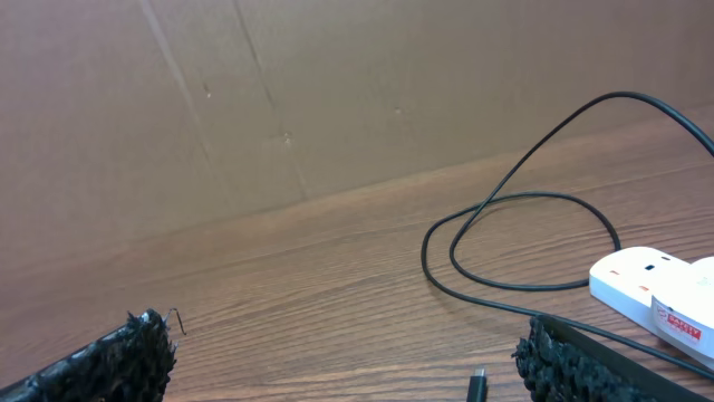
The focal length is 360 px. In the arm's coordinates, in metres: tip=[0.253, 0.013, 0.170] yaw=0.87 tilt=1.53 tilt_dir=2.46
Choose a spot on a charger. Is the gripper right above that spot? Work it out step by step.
Charger: pixel (483, 203)
Where the gripper would land: below the image
Offset right in the image ≈ 0.116 m
Offset up in the image ≈ 0.340 m
Image right, in the arm's axes = (cos(yaw), sin(yaw)) = (cos(0.87), sin(0.87)) = (0.645, 0.764)
Image up, in the arm's axes = (-sin(yaw), cos(yaw)) = (-0.764, 0.645)
Move = offset right × image right + offset up × image up = 0.116 × (0.645, 0.764) + 0.340 × (-0.764, 0.645) = (-0.185, 0.308) m
New position = tip + move = (0.253, 0.013) + (-0.185, 0.308) = (0.068, 0.321) m
Distance to move = √((-0.185)² + 0.308²) = 0.359 m
Lined up (within 0.02 m)? 0.359 ≥ 0.02, so no
